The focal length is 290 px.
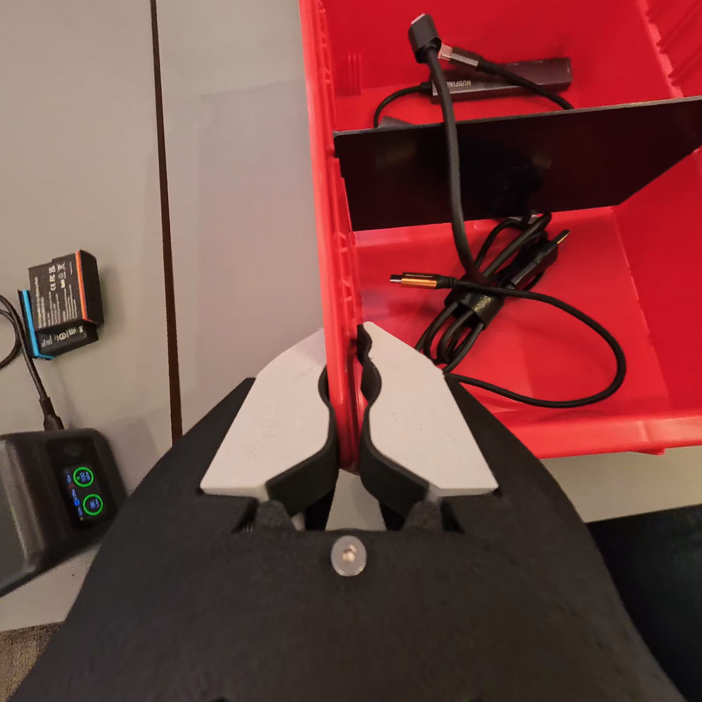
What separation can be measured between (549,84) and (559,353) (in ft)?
0.662

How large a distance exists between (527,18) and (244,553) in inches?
13.11

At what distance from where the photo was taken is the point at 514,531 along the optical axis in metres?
0.056

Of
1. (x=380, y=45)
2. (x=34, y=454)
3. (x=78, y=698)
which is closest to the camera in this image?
(x=78, y=698)

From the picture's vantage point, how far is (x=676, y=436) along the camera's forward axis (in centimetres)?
12.9

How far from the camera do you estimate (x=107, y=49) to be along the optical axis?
27.2 centimetres

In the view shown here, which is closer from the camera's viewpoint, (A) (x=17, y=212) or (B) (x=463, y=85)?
(B) (x=463, y=85)

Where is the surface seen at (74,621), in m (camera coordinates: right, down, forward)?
(-0.043, 0.042, 0.045)

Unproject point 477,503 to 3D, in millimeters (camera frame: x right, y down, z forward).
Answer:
(26, 31, 60)

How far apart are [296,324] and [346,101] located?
18.4cm

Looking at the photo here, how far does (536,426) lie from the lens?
0.436 ft

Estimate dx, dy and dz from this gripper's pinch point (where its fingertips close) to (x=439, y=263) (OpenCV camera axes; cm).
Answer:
(6.2, -5.1, 6.4)

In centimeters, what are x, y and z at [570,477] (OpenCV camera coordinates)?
(13.4, 7.7, 17.9)

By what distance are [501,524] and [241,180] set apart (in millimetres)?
273

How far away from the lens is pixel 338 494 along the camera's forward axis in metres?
0.184

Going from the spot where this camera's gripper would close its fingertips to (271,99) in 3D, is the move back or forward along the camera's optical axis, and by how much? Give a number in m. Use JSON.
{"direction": "forward", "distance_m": 0.105}

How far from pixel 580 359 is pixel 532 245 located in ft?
0.259

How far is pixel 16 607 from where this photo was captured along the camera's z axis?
191 mm

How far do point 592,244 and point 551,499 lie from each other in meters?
0.214

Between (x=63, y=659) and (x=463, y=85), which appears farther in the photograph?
(x=463, y=85)

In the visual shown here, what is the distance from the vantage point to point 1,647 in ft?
2.630

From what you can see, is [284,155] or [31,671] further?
[284,155]

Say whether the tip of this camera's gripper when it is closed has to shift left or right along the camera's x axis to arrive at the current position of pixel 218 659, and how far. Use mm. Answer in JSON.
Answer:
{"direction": "left", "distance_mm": 18}

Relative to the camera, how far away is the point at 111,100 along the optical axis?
262 millimetres

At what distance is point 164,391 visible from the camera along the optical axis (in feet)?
0.701

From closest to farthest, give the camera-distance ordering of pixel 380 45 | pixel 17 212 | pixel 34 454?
pixel 34 454, pixel 380 45, pixel 17 212

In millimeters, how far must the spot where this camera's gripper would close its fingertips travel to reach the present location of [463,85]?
225
